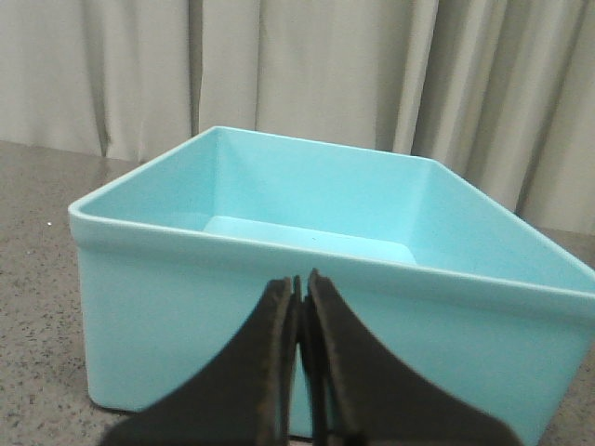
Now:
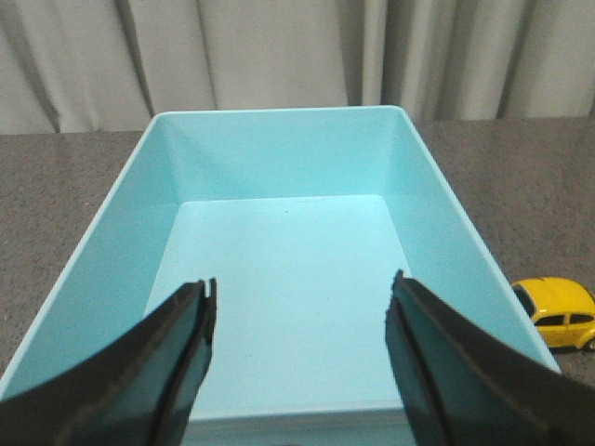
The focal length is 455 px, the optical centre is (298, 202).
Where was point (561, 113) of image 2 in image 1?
[576, 229]
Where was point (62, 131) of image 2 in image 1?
[109, 156]
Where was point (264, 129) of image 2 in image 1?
[307, 157]
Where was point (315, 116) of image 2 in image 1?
[356, 154]
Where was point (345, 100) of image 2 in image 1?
hidden
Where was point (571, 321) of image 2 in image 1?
out of view
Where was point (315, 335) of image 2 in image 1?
hidden
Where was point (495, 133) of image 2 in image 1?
hidden
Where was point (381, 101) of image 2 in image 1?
hidden
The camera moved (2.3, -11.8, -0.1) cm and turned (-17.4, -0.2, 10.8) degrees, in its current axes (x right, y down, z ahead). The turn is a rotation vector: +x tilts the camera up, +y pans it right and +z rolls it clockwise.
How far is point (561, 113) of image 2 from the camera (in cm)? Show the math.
In image 1: (576, 229)
Lens distortion: small
Without the rotation = (576, 229) rotated by (17.4, 0.2, -10.8) degrees = (578, 33)
Disparity in y = 33 - 113 = -80 px
Pixels from centre = 33 - 202 = -169 px
Depth = (focal length * move down - pixels from centre * move ahead) / disparity = (455 * (-11.8) - (-169) * (-0.1)) / (-80) = (-5369 - 16.9) / (-80) = -5385.9 / (-80) = 67.3 cm
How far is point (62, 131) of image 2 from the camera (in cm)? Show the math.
In image 1: (109, 156)
Lens distortion: small
Without the rotation = (109, 156) rotated by (17.4, 0.2, -10.8) degrees = (79, 49)
Disparity in y = 49 - 131 = -82 px
Pixels from centre = 49 - 202 = -153 px
Depth = (focal length * move down - pixels from centre * move ahead) / disparity = (455 * (-11.8) - (-153) * (-0.1)) / (-82) = (-5369 - 15.3) / (-82) = -5384.3 / (-82) = 65.7 cm
